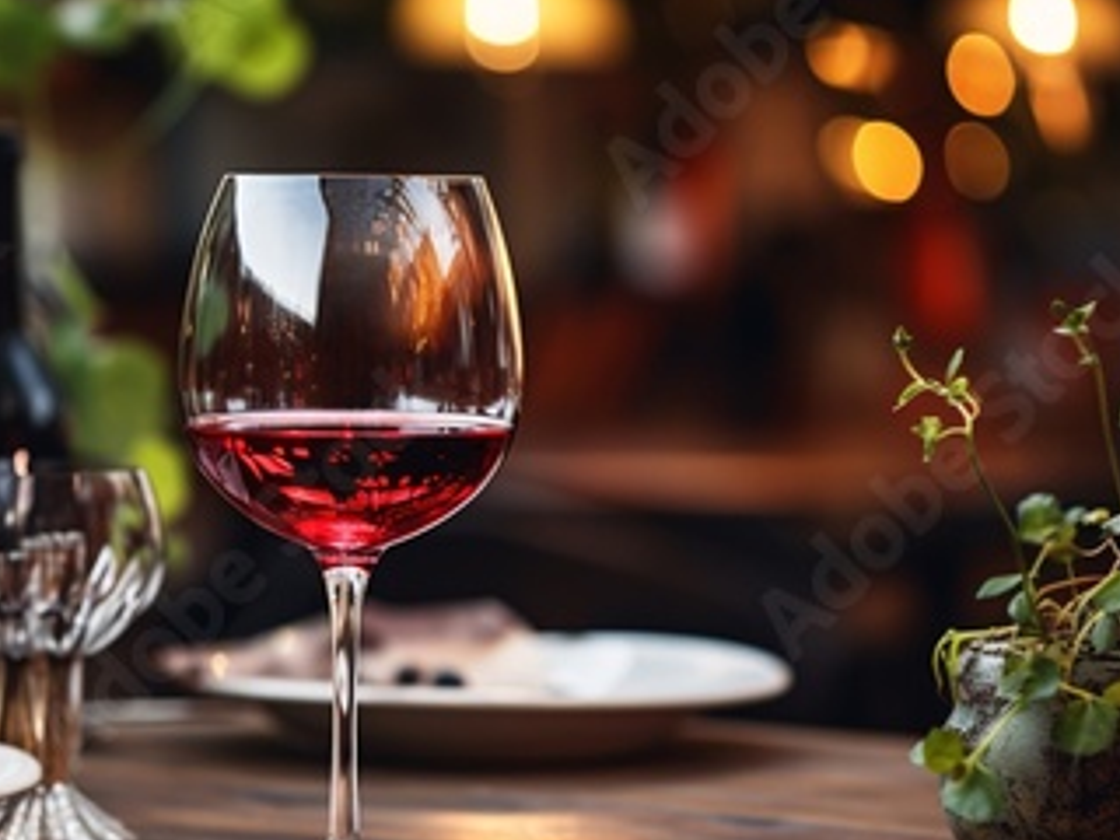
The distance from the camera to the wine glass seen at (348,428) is 1.36 m.
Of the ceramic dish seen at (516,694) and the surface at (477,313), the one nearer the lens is the surface at (477,313).
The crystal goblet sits 1.52 m from the camera.
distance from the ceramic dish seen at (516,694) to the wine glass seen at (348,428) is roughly 0.40 m
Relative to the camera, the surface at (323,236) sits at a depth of 1.36 m.
